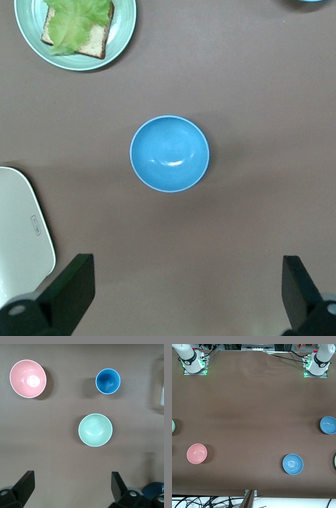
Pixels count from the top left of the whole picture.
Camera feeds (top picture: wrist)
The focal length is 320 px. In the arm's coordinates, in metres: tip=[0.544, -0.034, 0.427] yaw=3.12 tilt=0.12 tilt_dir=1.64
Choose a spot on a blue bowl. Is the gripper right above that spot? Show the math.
Blue bowl: pixel (169, 154)
Where the gripper would land: (201, 126)
Error right in the picture: about -0.062 m
Error up in the picture: about -0.048 m
Picture right, in the arm's axes = (cos(yaw), sin(yaw)) = (cos(3.12), sin(3.12)) = (-1.000, 0.022)
Picture up, in the arm's axes = (-sin(yaw), cos(yaw)) = (-0.022, -1.000)
Move = error right * picture right + error up * picture up = -0.062 * (-1.000, 0.022) + (-0.048) * (-0.022, -1.000) = (0.063, 0.047) m
New position = tip + move = (0.544, -0.034) + (0.063, 0.047) = (0.607, 0.013) m
Length of the move = sqrt(0.063^2 + 0.047^2) = 0.079 m
Lined up (within 0.02 m)? 0.079 >= 0.02, so no
